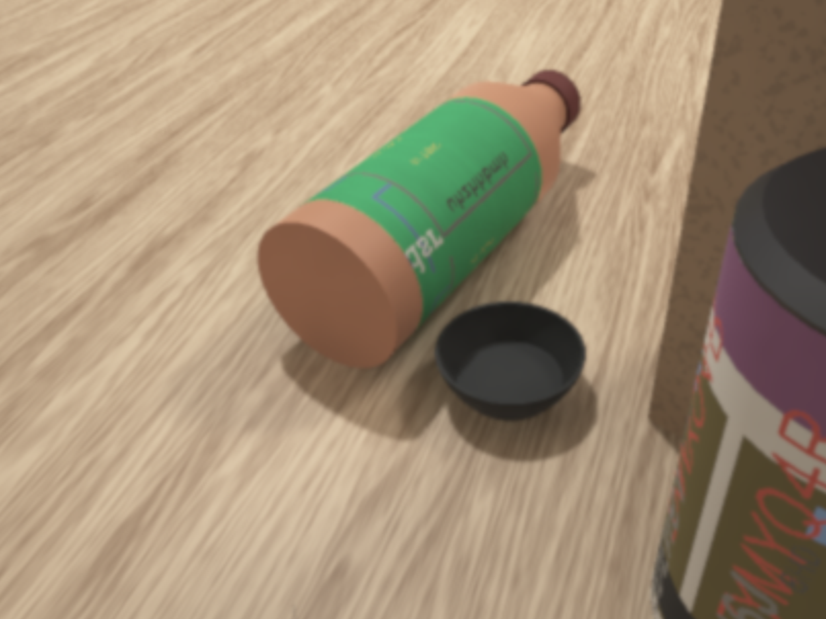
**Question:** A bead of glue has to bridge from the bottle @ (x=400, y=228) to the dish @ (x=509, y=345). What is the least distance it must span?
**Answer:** 0.7 centimeters

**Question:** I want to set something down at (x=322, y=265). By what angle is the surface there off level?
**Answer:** 90°

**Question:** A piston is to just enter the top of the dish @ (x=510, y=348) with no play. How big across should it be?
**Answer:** 4.8 centimeters

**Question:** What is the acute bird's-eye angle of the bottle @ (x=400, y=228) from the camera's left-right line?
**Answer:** 56°

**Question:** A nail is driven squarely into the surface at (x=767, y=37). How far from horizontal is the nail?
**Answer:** 0°

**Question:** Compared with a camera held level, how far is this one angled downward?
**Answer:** 40°

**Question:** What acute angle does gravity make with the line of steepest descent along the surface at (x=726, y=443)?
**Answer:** 0°

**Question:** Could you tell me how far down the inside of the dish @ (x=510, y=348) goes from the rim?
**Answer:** 1.3 centimeters

